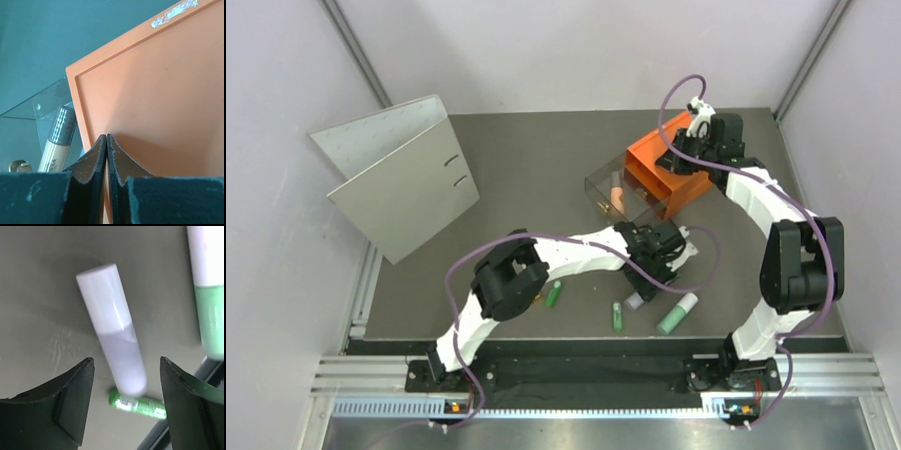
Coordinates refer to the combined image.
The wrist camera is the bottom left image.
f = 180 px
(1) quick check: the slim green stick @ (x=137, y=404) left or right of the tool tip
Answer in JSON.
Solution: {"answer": "right"}
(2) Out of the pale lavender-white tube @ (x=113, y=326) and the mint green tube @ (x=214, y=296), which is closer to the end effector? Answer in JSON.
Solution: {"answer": "pale lavender-white tube"}
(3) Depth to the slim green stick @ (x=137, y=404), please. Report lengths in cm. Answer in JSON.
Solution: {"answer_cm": 19.5}
